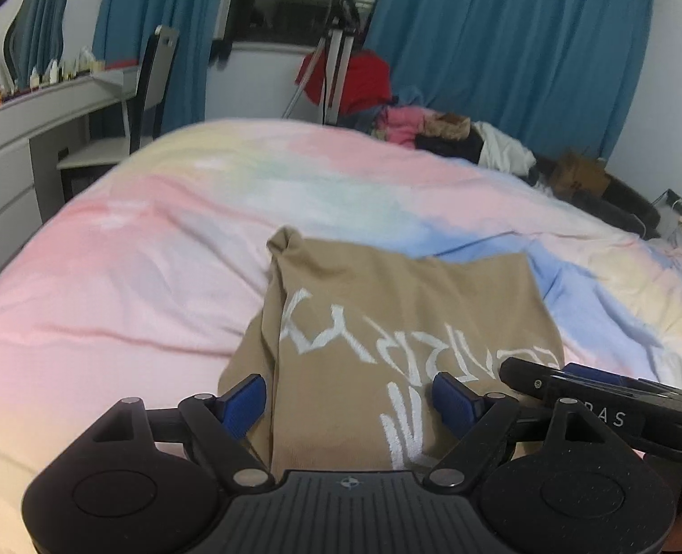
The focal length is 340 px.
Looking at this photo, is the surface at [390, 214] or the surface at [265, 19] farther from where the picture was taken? the surface at [265, 19]
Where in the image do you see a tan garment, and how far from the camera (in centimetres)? [404, 311], 21.4 cm
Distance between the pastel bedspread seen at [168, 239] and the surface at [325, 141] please 39.8 cm
